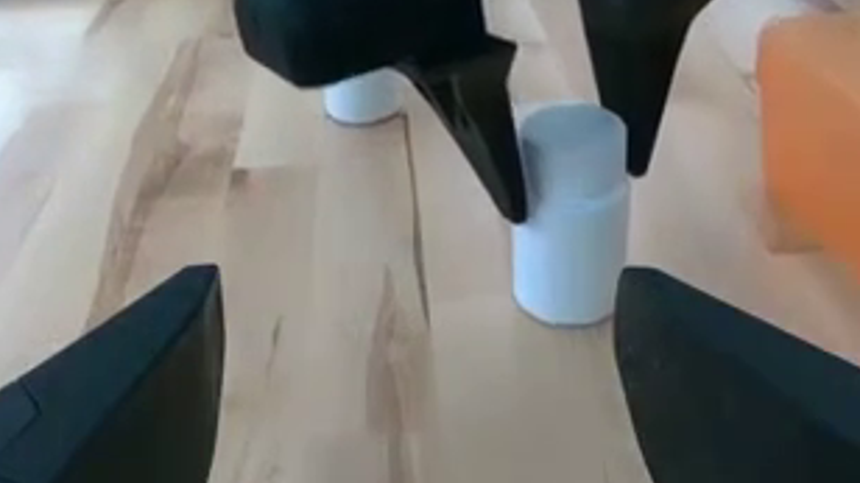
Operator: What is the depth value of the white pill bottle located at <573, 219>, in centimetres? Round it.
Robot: 30cm.
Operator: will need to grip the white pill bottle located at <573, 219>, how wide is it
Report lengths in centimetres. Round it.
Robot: 3cm.
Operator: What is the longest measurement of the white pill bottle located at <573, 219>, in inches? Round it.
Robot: 3in.
